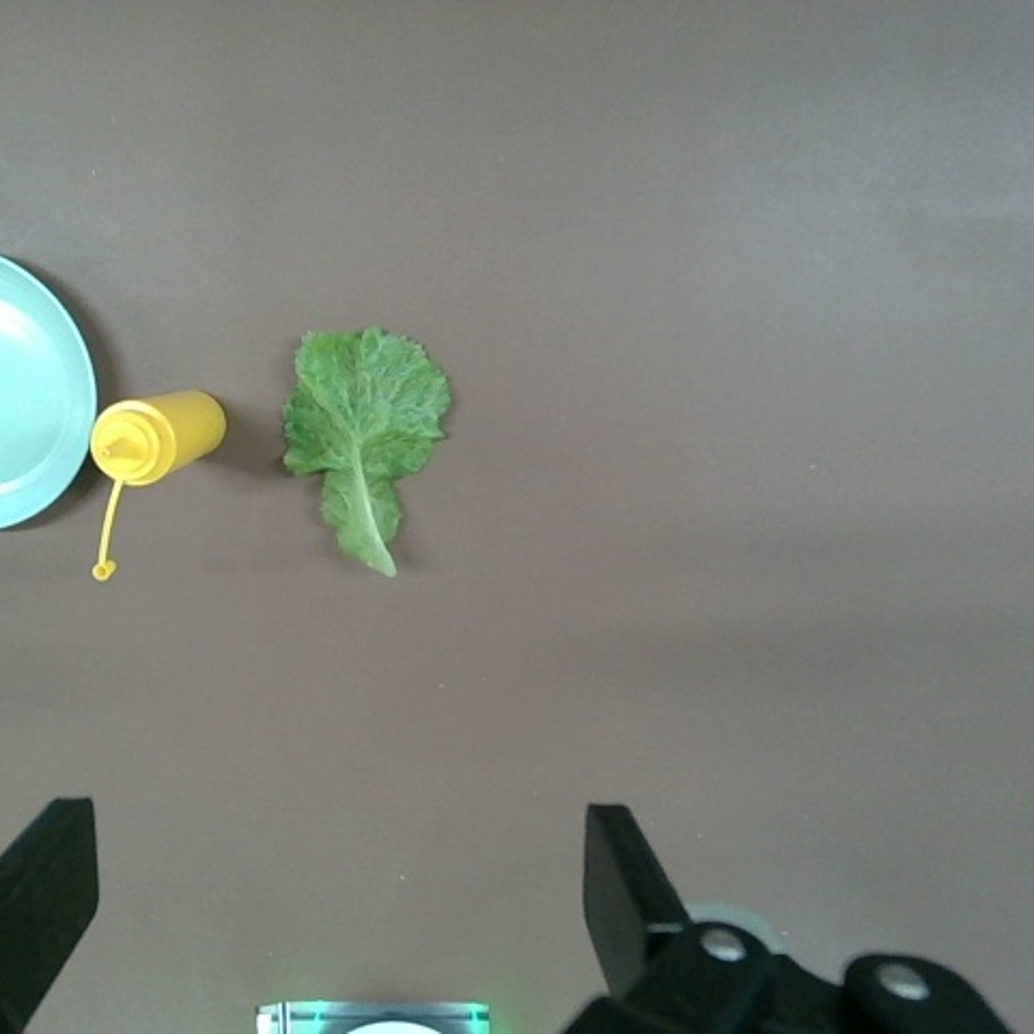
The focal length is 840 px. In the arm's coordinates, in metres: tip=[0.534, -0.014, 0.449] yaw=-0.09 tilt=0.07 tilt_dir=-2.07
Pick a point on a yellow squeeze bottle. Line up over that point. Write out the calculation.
Yellow squeeze bottle: pixel (156, 436)
Going straight down, the gripper lands at: (400, 488)
Error right in the picture ≈ -0.129 m
Error up in the picture ≈ 0.052 m
Picture right, in the arm's axes = (cos(yaw), sin(yaw)) = (cos(-0.09), sin(-0.09)) = (0.996, -0.090)
Picture up, in the arm's axes = (-sin(yaw), cos(yaw)) = (0.090, 0.996)
Move = error right × picture right + error up × picture up = -0.129 × (0.996, -0.090) + 0.052 × (0.090, 0.996) = (-0.124, 0.063) m
New position = tip + move = (0.534, -0.014) + (-0.124, 0.063) = (0.410, 0.049) m
Distance to move = √((-0.124)² + 0.063²) = 0.139 m
Lined up to begin with (within 0.02 m)? 0.139 ≥ 0.02, so no
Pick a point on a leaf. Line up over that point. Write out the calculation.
Leaf: pixel (367, 408)
Going straight down, the gripper lands at: (400, 488)
Error right in the picture ≈ -0.022 m
Error up in the picture ≈ 0.059 m
Picture right, in the arm's axes = (cos(yaw), sin(yaw)) = (cos(-0.09), sin(-0.09)) = (0.996, -0.090)
Picture up, in the arm's axes = (-sin(yaw), cos(yaw)) = (0.090, 0.996)
Move = error right × picture right + error up × picture up = -0.022 × (0.996, -0.090) + 0.059 × (0.090, 0.996) = (-0.017, 0.061) m
New position = tip + move = (0.534, -0.014) + (-0.017, 0.061) = (0.517, 0.047) m
Distance to move = √((-0.017)² + 0.061²) = 0.063 m
Lined up to begin with (within 0.02 m)? 0.063 ≥ 0.02, so no
